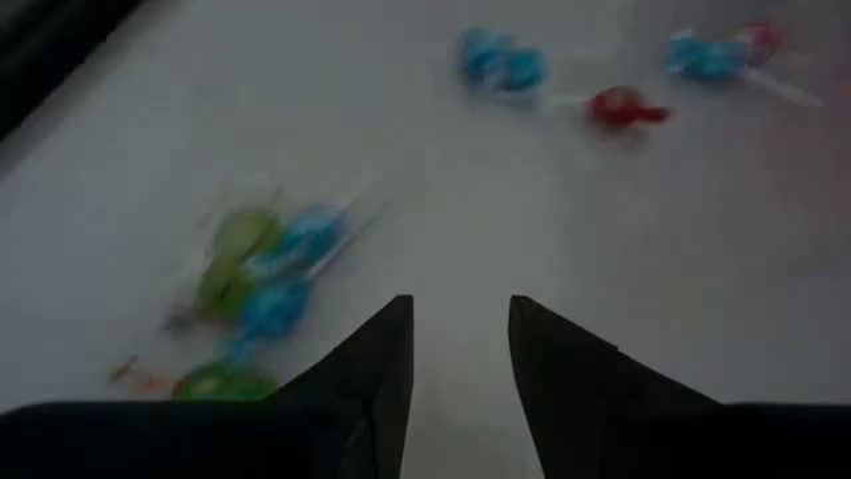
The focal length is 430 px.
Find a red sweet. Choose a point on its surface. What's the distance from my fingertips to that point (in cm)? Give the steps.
Where the fingertips would meet: at (468, 318), depth ≈ 11.0 cm
Red sweet: at (618, 108), depth ≈ 22.0 cm
Ahead = object depth - fingertip depth = 22.0 - 11.0 = 11.0 cm
Right of the fingertips ≈ 8.7 cm
Down from the fingertips ≈ -8.8 cm
Distance = √(ahead² + right² + down²) = √(11.0² + 8.7² + (-8.8)²) = 16.6 cm
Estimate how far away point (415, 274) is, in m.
0.184
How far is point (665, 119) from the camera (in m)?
0.223
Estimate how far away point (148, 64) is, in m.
0.208
